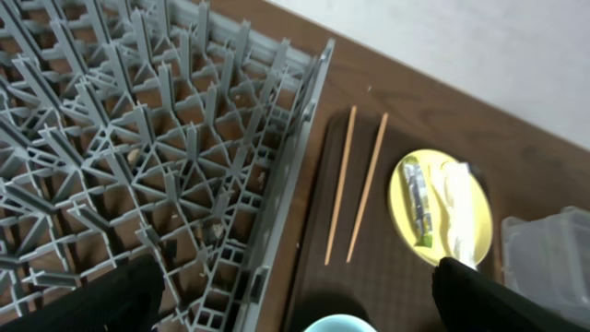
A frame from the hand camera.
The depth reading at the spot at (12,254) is 27.2 cm.
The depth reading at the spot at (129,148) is 34.0 cm.
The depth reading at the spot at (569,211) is 40.8 cm.
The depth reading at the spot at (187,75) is 39.1 cm.
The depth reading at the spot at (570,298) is 37.8 cm.
